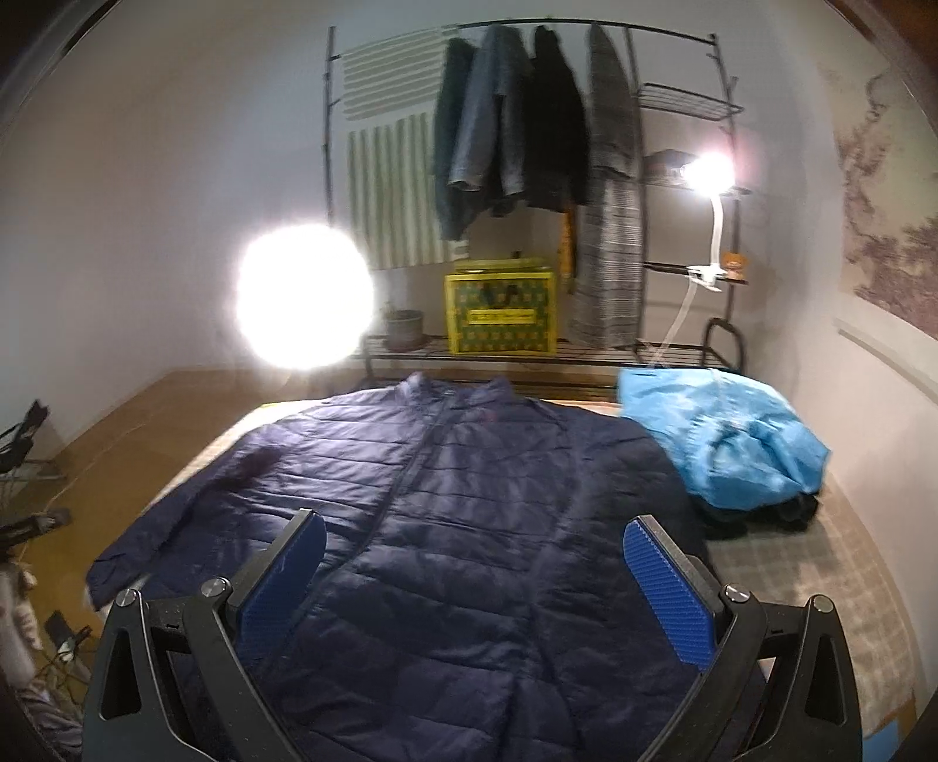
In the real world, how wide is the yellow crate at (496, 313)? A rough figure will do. 35 cm
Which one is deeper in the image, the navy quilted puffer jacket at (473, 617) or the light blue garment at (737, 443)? The light blue garment
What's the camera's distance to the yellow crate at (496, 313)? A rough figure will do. 110 cm
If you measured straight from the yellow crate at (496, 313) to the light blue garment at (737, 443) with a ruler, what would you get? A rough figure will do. 84 cm
